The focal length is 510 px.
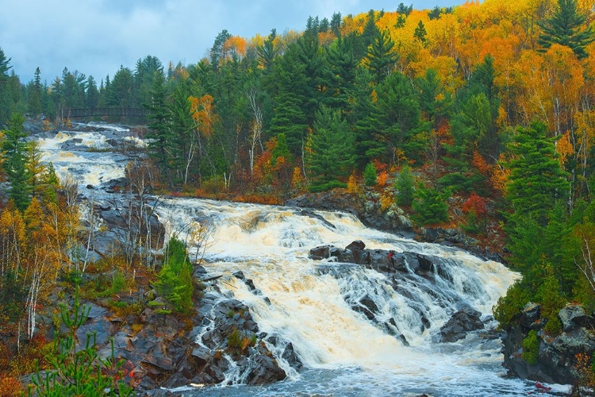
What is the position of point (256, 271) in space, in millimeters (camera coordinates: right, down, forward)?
(-2397, 4259, 29719)

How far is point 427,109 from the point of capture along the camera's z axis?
5906 cm

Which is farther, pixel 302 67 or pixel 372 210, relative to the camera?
pixel 302 67

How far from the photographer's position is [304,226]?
133 ft

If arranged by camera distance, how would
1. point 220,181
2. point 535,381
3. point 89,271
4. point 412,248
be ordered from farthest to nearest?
point 220,181, point 412,248, point 89,271, point 535,381

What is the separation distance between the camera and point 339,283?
1155 inches

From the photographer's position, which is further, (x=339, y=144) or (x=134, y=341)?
(x=339, y=144)

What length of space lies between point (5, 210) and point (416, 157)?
4158cm

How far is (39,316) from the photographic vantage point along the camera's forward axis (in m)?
21.4

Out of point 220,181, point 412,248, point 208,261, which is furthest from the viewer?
point 220,181

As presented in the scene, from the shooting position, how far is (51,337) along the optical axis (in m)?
21.1

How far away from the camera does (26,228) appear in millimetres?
27953

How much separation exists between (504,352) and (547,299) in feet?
10.8

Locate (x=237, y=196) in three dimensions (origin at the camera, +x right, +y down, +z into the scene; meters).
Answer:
(-6.61, -0.22, 55.88)

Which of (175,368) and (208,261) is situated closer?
(175,368)

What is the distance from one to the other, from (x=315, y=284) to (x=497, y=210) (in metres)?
23.3

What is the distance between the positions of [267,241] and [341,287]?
10.4 meters

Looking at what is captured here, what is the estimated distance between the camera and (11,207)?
101 ft

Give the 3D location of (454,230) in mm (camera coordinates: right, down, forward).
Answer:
(13593, 2773, 43719)

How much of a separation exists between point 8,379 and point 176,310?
7.31 metres

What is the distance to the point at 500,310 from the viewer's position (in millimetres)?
23359

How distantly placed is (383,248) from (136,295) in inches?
756

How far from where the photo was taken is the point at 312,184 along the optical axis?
54.3 meters
